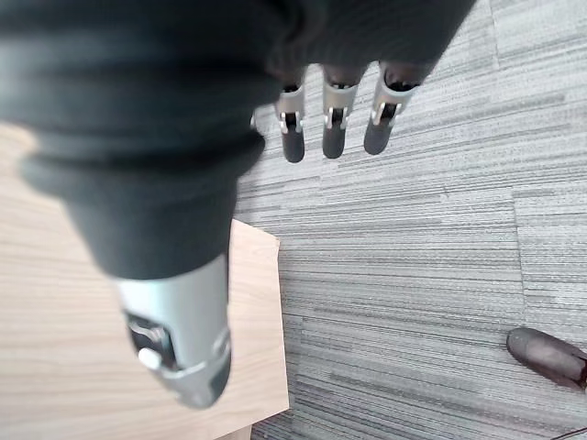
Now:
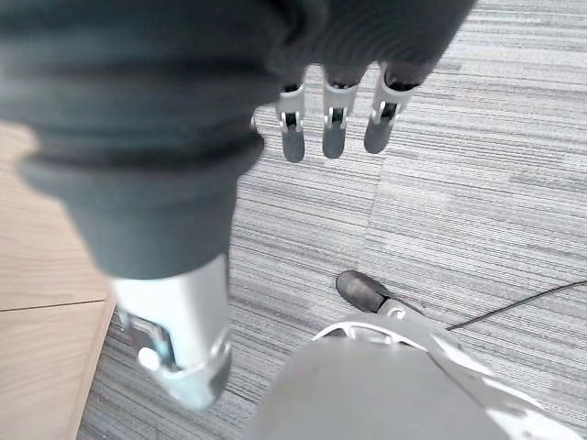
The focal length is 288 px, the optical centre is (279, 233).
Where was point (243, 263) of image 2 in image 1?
[379, 344]
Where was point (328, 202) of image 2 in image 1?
[461, 261]
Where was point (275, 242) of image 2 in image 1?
[411, 316]
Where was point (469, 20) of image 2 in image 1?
[553, 54]
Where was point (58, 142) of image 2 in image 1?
on the gripper
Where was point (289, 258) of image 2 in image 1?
[433, 333]
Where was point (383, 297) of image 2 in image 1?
[583, 361]
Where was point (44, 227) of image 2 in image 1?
hidden
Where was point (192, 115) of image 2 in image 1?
on the gripper
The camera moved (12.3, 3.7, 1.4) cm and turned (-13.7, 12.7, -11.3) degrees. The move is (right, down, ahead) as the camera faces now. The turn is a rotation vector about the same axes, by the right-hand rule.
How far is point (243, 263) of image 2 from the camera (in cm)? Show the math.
In image 1: (379, 344)
Lens distortion: small
Without the rotation = (379, 344) rotated by (13.7, -12.7, 11.3) degrees = (293, 277)
Disparity in x = 293 - 243 = 50 px
Pixels from centre = 293 - 279 = 14 px
Depth = (focal length * move right - pixels from centre * move ahead) / disparity = (288 * 12.3 - 14 * 1.4) / 50 = (3542.4 - 19.6) / 50 = 3522.8 / 50 = 70.5 cm
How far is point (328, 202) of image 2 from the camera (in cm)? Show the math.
In image 1: (461, 261)
Lens distortion: small
Without the rotation = (461, 261) rotated by (13.7, -12.7, 11.3) degrees = (379, 218)
Disparity in x = 379 - 328 = 51 px
Pixels from centre = 379 - 279 = 100 px
Depth = (focal length * move right - pixels from centre * move ahead) / disparity = (288 * 12.3 - 100 * 1.4) / 51 = (3542.4 - 140) / 51 = 3402.4 / 51 = 66.7 cm
